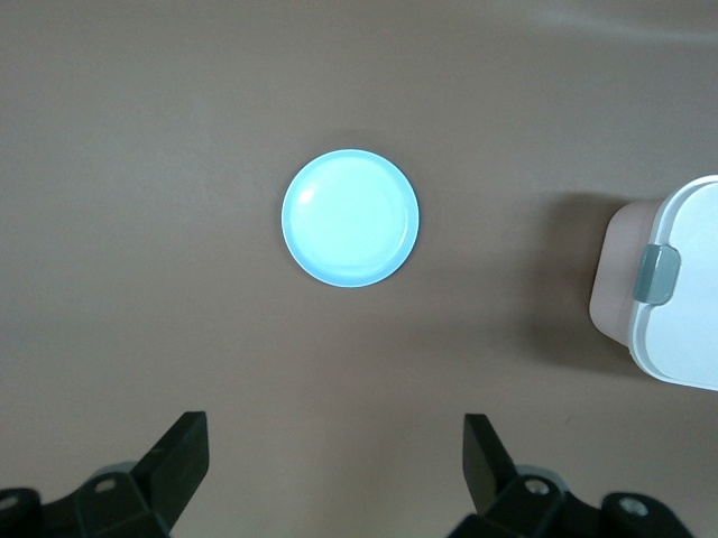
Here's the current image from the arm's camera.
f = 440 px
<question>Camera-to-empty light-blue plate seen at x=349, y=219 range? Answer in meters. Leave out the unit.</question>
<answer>0.60</answer>
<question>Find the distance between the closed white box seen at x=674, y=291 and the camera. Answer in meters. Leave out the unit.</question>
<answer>0.48</answer>
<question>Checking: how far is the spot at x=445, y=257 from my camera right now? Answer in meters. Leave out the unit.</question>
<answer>0.62</answer>
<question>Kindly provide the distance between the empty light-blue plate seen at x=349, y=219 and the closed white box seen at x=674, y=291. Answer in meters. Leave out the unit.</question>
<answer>0.40</answer>
